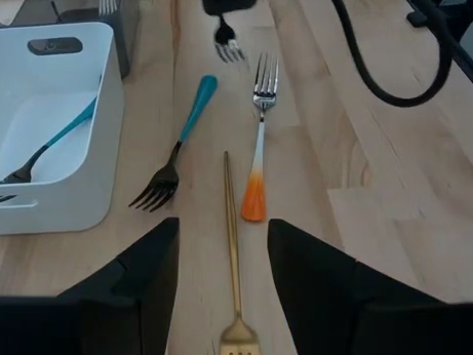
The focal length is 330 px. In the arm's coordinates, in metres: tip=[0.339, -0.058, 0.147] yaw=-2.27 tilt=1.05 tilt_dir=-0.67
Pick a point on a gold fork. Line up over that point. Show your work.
Gold fork: at (239, 340)
Going straight down, the gripper lands at: (226, 352)
Error right in the picture: about 0.010 m
Error up in the picture: about 0.007 m
Picture right, in the arm's axes = (cos(yaw), sin(yaw)) = (cos(-2.27), sin(-2.27)) = (-0.644, -0.765)
Picture up, in the arm's axes = (-sin(yaw), cos(yaw)) = (0.765, -0.644)
Move = error right * picture right + error up * picture up = 0.010 * (-0.644, -0.765) + 0.007 * (0.765, -0.644) = (-0.001, -0.012) m
Goal = tip + move = (0.339, -0.058) + (-0.001, -0.012) = (0.338, -0.070) m
Distance to move = sqrt((-0.001)^2 + (-0.012)^2) = 0.012 m
Lined up to begin with (within 0.02 m)? 0.012 < 0.02, so yes
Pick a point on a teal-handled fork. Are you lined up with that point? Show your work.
Teal-handled fork: at (159, 191)
Going straight down, the gripper lands at: (226, 352)
Error right in the picture: about -0.053 m
Error up in the picture: about 0.130 m
Picture right, in the arm's axes = (cos(yaw), sin(yaw)) = (cos(-2.27), sin(-2.27)) = (-0.644, -0.765)
Picture up, in the arm's axes = (-sin(yaw), cos(yaw)) = (0.765, -0.644)
Move = error right * picture right + error up * picture up = -0.053 * (-0.644, -0.765) + 0.130 * (0.765, -0.644) = (0.134, -0.043) m
Goal = tip + move = (0.339, -0.058) + (0.134, -0.043) = (0.473, -0.101) m
Distance to move = sqrt(0.134^2 + (-0.043)^2) = 0.141 m
Lined up (within 0.02 m)? 0.141 >= 0.02, so no
